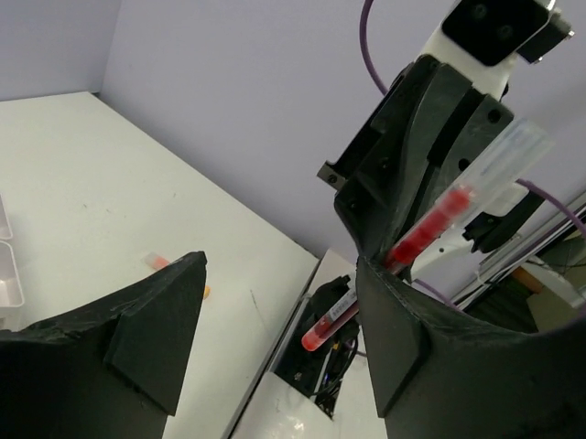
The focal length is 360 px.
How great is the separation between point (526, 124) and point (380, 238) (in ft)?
0.232

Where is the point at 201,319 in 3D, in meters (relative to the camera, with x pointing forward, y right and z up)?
(0.571, -0.145, -0.154)

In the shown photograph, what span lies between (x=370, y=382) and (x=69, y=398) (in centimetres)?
67.2

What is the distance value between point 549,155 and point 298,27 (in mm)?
523

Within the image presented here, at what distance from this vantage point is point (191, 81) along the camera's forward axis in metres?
0.820

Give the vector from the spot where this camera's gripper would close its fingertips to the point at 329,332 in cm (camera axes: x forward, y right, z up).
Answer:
(2.7, 2.4, -3.7)

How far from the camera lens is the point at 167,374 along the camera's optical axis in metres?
0.109

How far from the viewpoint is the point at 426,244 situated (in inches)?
5.44

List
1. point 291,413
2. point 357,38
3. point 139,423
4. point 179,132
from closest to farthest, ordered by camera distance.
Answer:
point 139,423
point 291,413
point 357,38
point 179,132

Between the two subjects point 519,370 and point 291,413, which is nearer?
point 519,370

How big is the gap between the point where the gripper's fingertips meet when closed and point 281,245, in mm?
672

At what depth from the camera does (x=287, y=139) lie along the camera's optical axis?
0.803 m

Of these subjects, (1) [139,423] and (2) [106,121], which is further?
(2) [106,121]

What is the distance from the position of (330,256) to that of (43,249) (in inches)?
22.66

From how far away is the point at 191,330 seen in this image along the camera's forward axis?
0.135 meters

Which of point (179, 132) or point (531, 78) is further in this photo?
point (179, 132)

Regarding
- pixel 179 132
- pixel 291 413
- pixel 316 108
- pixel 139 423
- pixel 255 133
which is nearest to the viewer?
pixel 139 423

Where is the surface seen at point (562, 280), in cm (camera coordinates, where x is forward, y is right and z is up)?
(73.8, 56.0, -11.9)

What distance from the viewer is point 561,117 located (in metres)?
0.608

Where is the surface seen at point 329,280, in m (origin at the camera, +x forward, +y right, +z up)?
(0.799, 0.080, -0.128)

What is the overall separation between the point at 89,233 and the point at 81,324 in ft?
1.898

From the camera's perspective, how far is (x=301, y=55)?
2.352 ft

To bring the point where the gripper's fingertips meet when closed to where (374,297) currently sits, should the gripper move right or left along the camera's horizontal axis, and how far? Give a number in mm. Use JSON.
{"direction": "right", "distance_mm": 32}

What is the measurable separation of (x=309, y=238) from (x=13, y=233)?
1.918 ft

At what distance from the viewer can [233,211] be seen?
821 millimetres

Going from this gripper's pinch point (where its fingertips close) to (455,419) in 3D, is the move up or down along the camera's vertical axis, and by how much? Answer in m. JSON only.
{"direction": "down", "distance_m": 0.019}

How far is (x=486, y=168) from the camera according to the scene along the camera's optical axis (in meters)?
0.118
